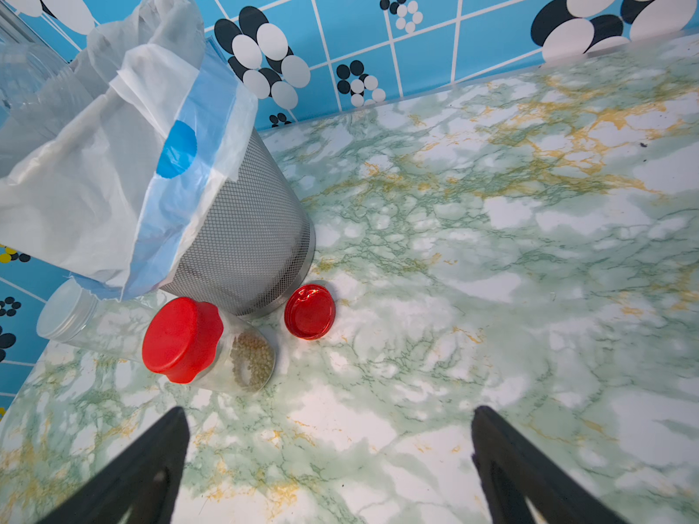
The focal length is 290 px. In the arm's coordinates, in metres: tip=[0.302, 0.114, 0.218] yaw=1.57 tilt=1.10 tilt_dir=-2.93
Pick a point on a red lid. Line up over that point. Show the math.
Red lid: pixel (185, 328)
Going straight down, the gripper lands at: (413, 452)
Error right in the image: about -0.166 m
Error up in the image: about 0.083 m
Image right, in the arm's axes = (cos(yaw), sin(yaw)) = (cos(1.57), sin(1.57)) = (0.001, 1.000)
Image up, in the arm's axes = (-sin(yaw), cos(yaw)) = (-1.000, 0.001)
Move = error right * image right + error up * image up = -0.166 * (0.001, 1.000) + 0.083 * (-1.000, 0.001) = (-0.083, -0.166) m
New position = tip + move = (0.302, 0.114) + (-0.083, -0.166) = (0.219, -0.052) m
Length of the move = sqrt((-0.083)^2 + (-0.166)^2) = 0.186 m
Already lined up (within 0.02 m)? 0.186 >= 0.02, so no
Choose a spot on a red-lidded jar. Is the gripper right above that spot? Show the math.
Red-lidded jar: pixel (205, 348)
Going straight down, the gripper lands at: (413, 452)
Error right in the image: about -0.154 m
Error up in the image: about 0.070 m
Image right, in the arm's axes = (cos(yaw), sin(yaw)) = (cos(1.57), sin(1.57)) = (0.001, 1.000)
Image up, in the arm's axes = (-sin(yaw), cos(yaw)) = (-1.000, 0.001)
Move = error right * image right + error up * image up = -0.154 * (0.001, 1.000) + 0.070 * (-1.000, 0.001) = (-0.070, -0.154) m
New position = tip + move = (0.302, 0.114) + (-0.070, -0.154) = (0.232, -0.040) m
Length of the move = sqrt((-0.070)^2 + (-0.154)^2) = 0.169 m
Lined up (within 0.02 m)? 0.169 >= 0.02, so no
